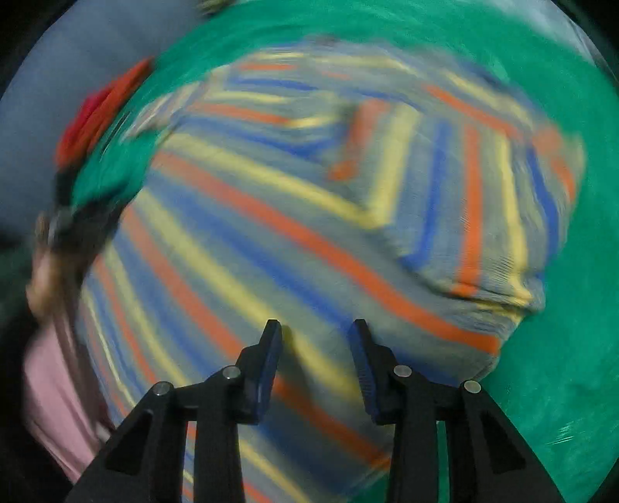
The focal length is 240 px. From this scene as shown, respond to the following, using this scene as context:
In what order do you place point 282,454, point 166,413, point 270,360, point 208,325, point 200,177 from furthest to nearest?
point 200,177
point 208,325
point 282,454
point 270,360
point 166,413

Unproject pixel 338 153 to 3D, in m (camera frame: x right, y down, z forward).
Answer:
(0.017, -0.074, 0.146)

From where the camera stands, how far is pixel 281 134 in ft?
0.551

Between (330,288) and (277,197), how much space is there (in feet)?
0.232

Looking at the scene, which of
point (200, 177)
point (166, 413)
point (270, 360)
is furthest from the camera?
point (200, 177)

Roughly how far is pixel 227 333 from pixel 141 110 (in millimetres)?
567

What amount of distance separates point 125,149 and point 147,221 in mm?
271

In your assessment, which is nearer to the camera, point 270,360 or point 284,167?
point 270,360

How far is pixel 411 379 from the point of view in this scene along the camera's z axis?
6.7 centimetres

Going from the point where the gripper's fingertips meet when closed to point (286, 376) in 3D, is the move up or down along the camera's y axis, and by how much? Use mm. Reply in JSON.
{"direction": "down", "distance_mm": 27}

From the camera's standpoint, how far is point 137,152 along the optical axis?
265 mm

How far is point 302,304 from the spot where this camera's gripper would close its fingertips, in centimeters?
1.6

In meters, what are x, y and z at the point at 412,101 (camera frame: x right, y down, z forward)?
(0.076, -0.125, 0.140)

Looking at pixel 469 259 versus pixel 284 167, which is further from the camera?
pixel 284 167

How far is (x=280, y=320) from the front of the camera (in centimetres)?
13.1

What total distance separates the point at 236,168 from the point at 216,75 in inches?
9.20

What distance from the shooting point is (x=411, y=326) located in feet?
0.356

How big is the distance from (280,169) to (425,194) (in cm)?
9.8

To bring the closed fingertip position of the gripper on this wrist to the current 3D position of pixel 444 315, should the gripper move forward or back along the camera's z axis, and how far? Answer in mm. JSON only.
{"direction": "back", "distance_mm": 25}

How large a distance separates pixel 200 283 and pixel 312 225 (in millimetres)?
89

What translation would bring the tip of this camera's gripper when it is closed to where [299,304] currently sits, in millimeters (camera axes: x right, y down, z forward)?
(-9, -14, 1)

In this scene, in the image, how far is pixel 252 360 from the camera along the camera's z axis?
0.265ft

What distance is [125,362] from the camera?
0.168 metres

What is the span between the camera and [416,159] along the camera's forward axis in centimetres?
12.7

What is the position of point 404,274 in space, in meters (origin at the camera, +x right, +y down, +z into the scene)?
(0.047, 0.005, 0.116)

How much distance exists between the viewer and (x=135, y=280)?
0.604 feet

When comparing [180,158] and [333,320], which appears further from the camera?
[180,158]
